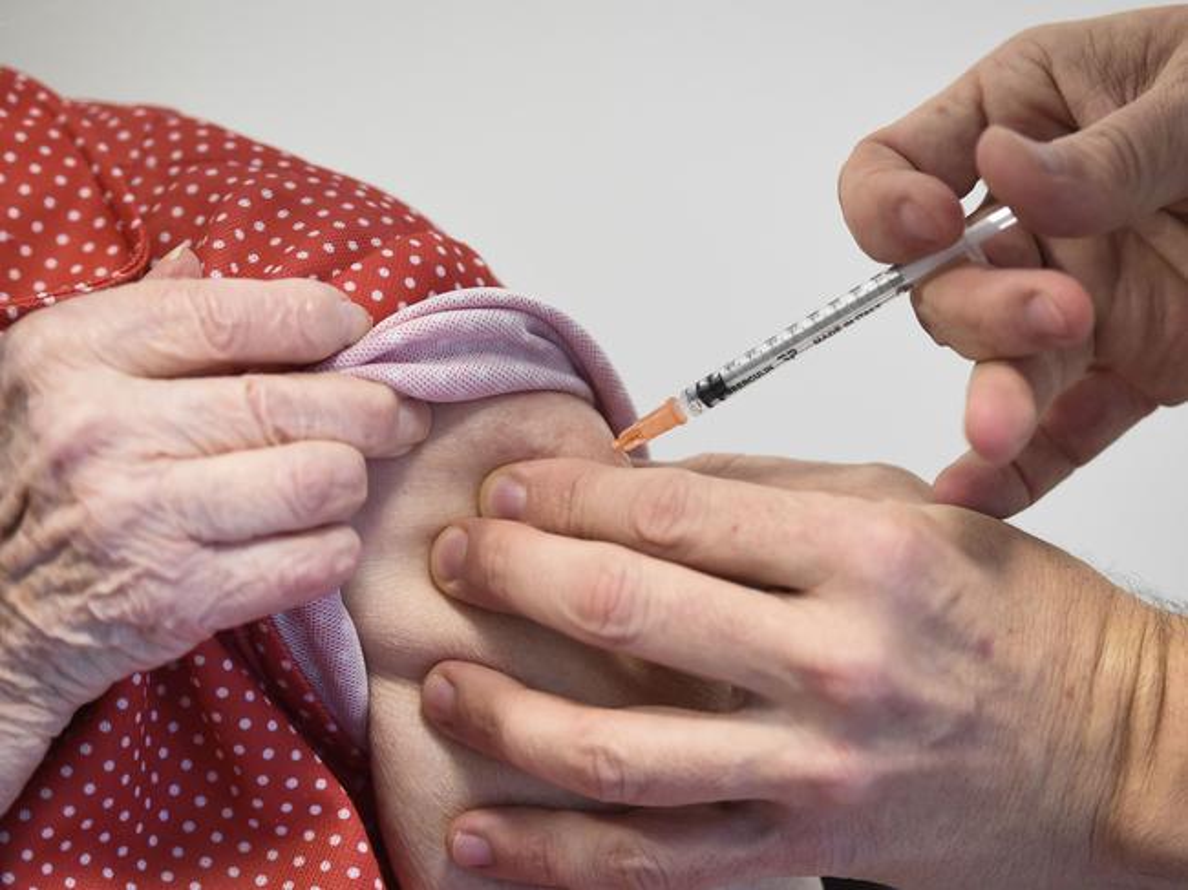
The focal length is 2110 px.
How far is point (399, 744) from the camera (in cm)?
46.3
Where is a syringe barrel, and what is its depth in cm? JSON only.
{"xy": [792, 342], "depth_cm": 48.0}
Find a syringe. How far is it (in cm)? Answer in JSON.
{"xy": [808, 335], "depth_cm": 48.0}
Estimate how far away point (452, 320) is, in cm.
45.8
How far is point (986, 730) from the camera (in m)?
0.446
